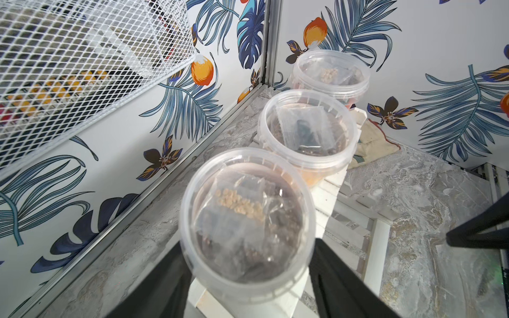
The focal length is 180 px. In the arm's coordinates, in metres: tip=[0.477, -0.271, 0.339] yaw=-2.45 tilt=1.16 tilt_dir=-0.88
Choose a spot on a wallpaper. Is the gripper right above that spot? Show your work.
Wallpaper: at (64, 197)
Spot straight below the gripper: (251, 291)
Error right in the picture ≈ -0.340 m
Error up in the picture ≈ 0.124 m
Picture right, in the arm's axes = (cos(yaw), sin(yaw)) = (cos(-2.45), sin(-2.45)) = (-0.770, -0.638)
Picture up, in the arm's axes = (-sin(yaw), cos(yaw)) = (0.638, -0.770)
Move = error right · picture right + error up · picture up = -0.340 · (-0.770, -0.638) + 0.124 · (0.638, -0.770) = (0.341, 0.121) m
New position = tip + move = (0.477, -0.271) + (0.341, 0.121) = (0.818, -0.150) m
Distance to move = √(0.341² + 0.121²) = 0.362 m
Lined up (within 0.02 m)? 0.362 ≥ 0.02, so no
